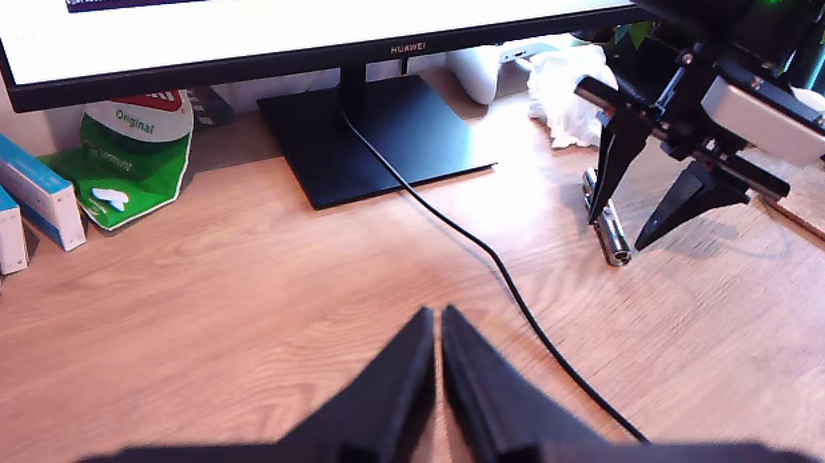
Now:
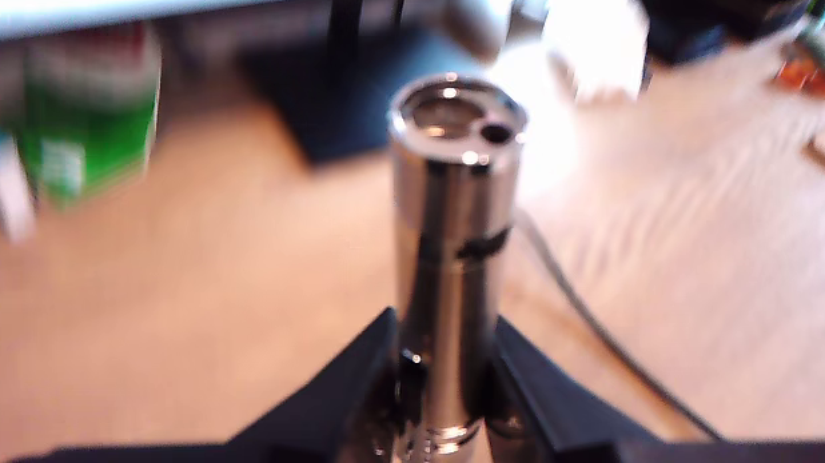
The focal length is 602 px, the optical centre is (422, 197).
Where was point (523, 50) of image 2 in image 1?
[509, 105]
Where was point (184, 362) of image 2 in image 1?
[196, 356]
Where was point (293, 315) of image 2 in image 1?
[287, 323]
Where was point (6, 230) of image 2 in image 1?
[59, 241]
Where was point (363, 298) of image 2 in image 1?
[347, 312]
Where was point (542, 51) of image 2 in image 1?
[526, 105]
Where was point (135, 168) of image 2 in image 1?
[167, 199]
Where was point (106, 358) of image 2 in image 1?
[134, 350]
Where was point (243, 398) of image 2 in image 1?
[241, 386]
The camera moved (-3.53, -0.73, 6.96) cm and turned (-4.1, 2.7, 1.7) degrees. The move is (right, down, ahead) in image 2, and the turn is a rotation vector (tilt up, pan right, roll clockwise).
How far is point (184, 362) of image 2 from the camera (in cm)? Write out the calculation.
Match in image 1: (196, 356)
Lens distortion: small
Without the rotation = (196, 356) rotated by (4.1, -2.7, -1.7) degrees = (171, 320)
Parallax in y = 320 - 362 = -42 px
Pixels from centre = 320 - 197 = 123 px
Depth = (focal length * move down - pixels from centre * move ahead) / parallax = (602 * (-0.73) - 123 * 6.96) / (-42) = (-439.46 - 856.08) / (-42) = -1295.54 / (-42) = 30.8 cm
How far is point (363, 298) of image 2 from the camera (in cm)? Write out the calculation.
Match in image 1: (347, 312)
Lens distortion: small
Without the rotation = (347, 312) rotated by (4.1, -2.7, -1.7) degrees = (322, 271)
Parallax in x = 322 - 363 = -41 px
Pixels from centre = 322 - 422 = -100 px
Depth = (focal length * move right - pixels from centre * move ahead) / parallax = (602 * (-3.53) - (-100) * 6.96) / (-41) = (-2125.06 - (-696)) / (-41) = -1429.06 / (-41) = 34.9 cm
